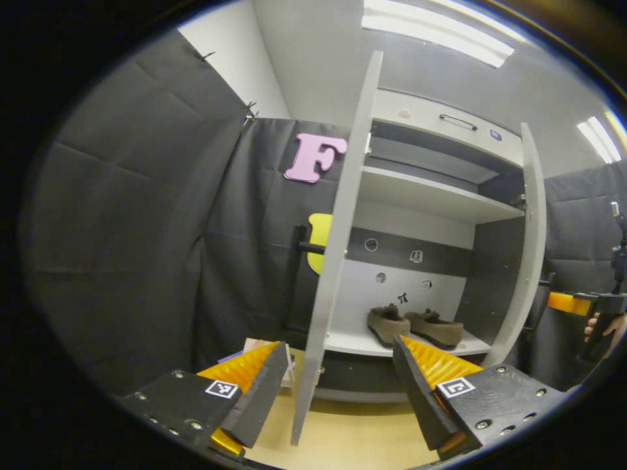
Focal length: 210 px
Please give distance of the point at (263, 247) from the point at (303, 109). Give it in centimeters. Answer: 250.5 cm
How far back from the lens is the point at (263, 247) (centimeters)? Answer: 100.9 cm
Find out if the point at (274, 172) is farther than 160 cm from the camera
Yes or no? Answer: no
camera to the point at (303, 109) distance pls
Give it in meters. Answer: 2.423 m
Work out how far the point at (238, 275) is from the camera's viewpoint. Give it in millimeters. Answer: 978 mm
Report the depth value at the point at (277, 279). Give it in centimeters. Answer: 98.2 cm
